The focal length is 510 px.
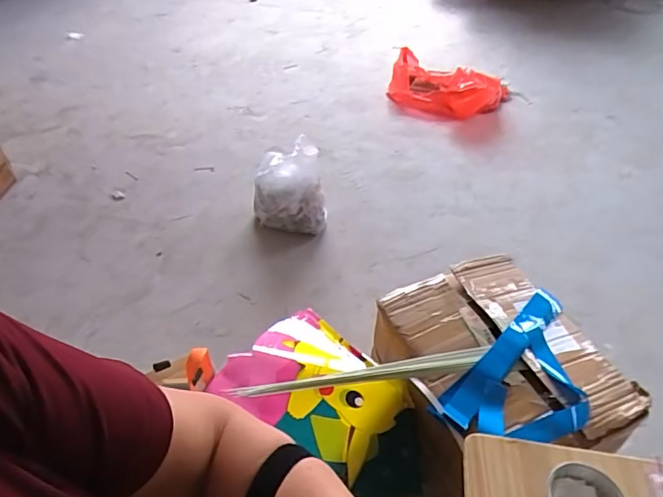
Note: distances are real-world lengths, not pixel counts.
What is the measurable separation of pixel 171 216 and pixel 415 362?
4.021 feet

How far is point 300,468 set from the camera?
12.80 inches

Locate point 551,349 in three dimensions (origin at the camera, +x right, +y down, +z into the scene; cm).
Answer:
(41.8, 19.1, 98.7)

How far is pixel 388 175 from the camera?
1.98 metres

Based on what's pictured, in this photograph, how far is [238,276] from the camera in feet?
4.99

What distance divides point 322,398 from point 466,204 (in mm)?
1069

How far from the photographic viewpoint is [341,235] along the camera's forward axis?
1.70 meters

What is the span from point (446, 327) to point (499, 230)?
32.78 inches

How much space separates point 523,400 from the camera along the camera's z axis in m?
0.93

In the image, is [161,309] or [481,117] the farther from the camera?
[481,117]

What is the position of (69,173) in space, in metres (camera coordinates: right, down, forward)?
(-1.078, -0.307, 2.059)

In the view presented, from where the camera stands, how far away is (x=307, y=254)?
1705mm

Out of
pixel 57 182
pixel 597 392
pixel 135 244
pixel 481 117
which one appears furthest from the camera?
pixel 481 117

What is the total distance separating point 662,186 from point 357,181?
111.8cm

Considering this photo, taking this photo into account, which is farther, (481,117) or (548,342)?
(481,117)

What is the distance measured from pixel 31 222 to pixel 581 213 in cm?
190.5

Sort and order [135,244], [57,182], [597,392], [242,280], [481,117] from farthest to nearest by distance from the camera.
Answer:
[481,117], [57,182], [135,244], [242,280], [597,392]

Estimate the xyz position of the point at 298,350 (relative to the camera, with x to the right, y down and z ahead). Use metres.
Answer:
(-0.070, 0.219, 1.088)

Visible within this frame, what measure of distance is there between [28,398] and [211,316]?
128.7 cm

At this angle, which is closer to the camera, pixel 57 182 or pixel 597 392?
pixel 597 392

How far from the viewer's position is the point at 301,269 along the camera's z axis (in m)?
1.68

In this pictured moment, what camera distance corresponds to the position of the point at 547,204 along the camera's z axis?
1815 mm

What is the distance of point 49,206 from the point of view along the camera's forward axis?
1.79 metres
